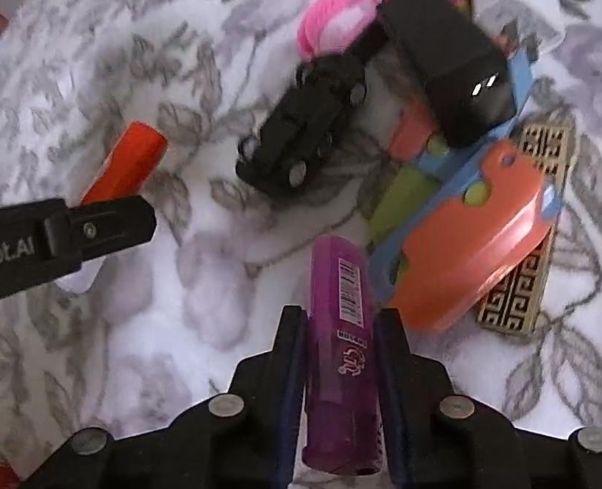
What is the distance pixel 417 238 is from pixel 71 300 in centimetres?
23.0

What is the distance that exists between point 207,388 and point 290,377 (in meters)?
0.13

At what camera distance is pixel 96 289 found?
262 mm

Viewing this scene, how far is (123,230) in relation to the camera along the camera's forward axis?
15.3 cm

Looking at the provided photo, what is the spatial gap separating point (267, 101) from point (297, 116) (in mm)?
53

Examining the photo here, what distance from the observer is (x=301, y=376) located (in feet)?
0.32

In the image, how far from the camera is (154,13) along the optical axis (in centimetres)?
33.3

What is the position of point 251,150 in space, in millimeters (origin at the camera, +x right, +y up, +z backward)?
(-23, 42, -203)

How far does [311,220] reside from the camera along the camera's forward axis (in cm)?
20.5

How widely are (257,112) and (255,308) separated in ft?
0.35

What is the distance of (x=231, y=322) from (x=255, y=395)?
5.01 inches

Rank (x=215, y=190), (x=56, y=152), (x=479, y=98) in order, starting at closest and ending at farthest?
(x=479, y=98), (x=215, y=190), (x=56, y=152)

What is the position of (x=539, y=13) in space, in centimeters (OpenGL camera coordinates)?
(9.8, 9.4, -15.1)

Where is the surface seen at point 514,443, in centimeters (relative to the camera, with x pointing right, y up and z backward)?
(3.4, -3.4, -6.3)

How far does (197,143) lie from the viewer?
255 mm

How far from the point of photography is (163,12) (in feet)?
1.08

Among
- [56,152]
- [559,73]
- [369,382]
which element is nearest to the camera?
[369,382]

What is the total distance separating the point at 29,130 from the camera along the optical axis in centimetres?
38.7

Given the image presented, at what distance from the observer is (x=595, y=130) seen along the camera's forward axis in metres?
0.15

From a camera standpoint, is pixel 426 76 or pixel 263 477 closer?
pixel 263 477

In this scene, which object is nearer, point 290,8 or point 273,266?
point 273,266

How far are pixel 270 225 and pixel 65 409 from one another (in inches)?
7.10

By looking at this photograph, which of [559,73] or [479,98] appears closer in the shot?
[479,98]
